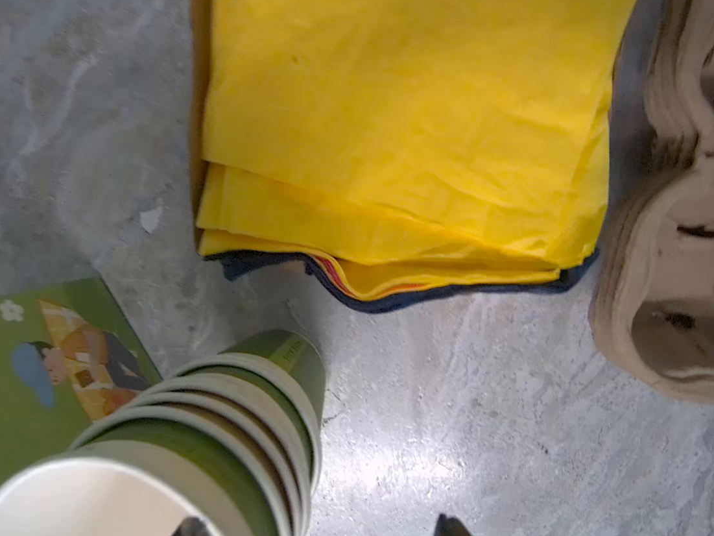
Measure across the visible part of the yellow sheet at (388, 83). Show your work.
True span ≈ 20.8 cm
Endpoints: (212, 72), (608, 98)
Span in pixels = √((608 - 212)² + (98 - 72)²) = 397 px
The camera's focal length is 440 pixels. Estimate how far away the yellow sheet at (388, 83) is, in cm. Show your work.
Distance = focal length · true span / span in pixels = 440 · 20.8 / 397 = 23.1 cm
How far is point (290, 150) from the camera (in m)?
0.25
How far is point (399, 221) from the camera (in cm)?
24.7
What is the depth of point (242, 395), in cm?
15.6
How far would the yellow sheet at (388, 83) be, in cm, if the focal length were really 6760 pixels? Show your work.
Distance = focal length · true span / span in pixels = 6760 · 20.8 / 397 = 354.2 cm
